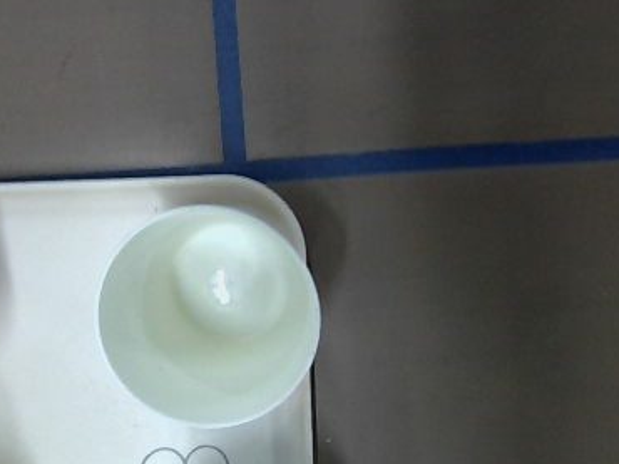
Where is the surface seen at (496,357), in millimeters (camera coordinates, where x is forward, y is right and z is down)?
(351, 85, 57)

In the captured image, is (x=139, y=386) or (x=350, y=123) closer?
(x=139, y=386)

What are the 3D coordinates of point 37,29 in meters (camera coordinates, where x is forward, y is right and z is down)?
(0.336, -0.116, -0.086)

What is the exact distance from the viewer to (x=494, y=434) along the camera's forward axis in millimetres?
354

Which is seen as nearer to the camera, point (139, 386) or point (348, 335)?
point (139, 386)

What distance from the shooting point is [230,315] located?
34.7cm

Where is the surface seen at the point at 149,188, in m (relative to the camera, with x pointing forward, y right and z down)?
(0.340, -0.070, -0.019)

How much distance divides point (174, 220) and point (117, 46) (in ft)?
0.32

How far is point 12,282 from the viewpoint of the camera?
0.34 m

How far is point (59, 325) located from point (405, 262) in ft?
0.52

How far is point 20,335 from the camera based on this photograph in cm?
34.7

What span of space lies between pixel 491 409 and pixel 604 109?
0.467ft

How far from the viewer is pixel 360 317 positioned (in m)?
0.35

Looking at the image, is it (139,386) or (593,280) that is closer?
(139,386)

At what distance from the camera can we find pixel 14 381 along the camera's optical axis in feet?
1.14

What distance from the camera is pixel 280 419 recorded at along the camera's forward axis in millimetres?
351

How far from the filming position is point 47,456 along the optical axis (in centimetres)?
35.2

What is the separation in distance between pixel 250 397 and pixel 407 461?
10.4cm

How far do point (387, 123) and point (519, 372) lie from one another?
12.8 cm

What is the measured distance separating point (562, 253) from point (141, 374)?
19.1cm

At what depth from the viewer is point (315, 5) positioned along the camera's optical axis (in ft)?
1.10
